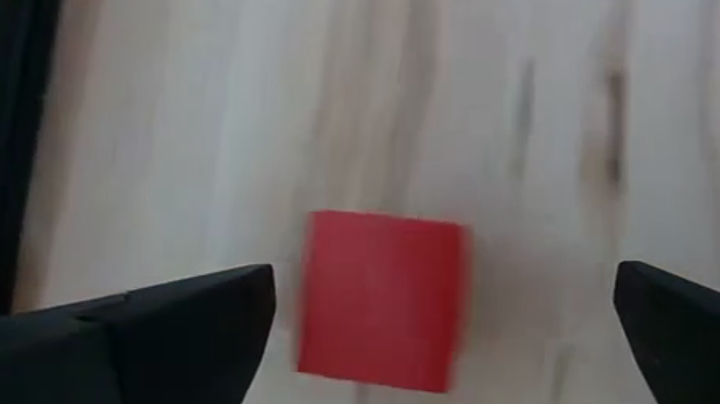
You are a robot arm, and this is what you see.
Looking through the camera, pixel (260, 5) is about 13 cm away.
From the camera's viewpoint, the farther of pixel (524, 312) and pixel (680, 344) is pixel (524, 312).
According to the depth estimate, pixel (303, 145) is 13 cm from the camera.
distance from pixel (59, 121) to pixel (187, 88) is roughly 4 cm
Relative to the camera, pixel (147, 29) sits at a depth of 14 cm.
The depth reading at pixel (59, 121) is 14 cm.
